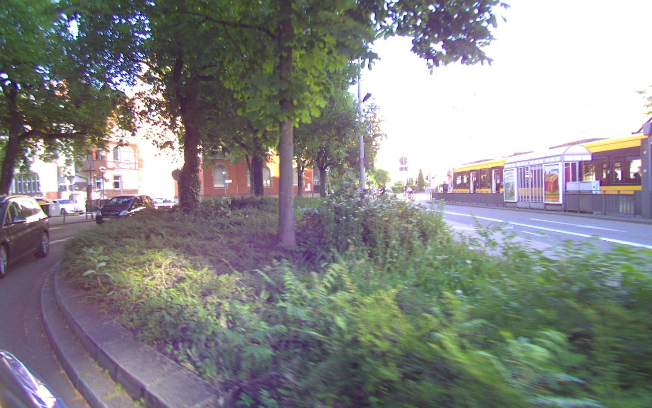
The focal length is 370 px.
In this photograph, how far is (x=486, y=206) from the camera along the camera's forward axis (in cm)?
2331

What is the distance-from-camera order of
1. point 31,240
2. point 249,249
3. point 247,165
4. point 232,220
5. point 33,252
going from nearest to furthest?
point 249,249 < point 232,220 < point 31,240 < point 33,252 < point 247,165

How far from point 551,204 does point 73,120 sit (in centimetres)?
2645

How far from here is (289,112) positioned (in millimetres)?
5649

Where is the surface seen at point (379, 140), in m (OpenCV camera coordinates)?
(4.73, -5.44, 32.73)

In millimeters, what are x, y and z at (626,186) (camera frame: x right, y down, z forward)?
(12887, -755, 15841)

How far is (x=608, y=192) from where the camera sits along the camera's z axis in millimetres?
16588

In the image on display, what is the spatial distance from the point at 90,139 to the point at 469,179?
2849 centimetres

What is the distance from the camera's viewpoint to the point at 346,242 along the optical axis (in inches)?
227

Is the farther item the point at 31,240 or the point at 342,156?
the point at 342,156

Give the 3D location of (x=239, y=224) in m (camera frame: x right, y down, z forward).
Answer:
(-1.83, 0.43, 7.95)

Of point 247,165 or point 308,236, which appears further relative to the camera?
point 247,165

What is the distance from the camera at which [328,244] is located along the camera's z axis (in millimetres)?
5948

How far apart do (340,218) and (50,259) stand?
7.90 metres

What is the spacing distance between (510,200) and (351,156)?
13573 millimetres

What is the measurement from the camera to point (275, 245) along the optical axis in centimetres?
587

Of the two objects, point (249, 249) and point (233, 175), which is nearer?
point (249, 249)

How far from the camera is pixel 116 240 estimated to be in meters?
6.30

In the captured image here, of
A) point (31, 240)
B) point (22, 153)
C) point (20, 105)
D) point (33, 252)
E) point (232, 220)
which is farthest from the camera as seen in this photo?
point (22, 153)

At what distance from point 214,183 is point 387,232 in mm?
38313

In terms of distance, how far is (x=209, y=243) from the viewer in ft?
20.3

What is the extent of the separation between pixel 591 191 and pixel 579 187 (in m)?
0.75

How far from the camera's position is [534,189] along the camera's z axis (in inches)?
748
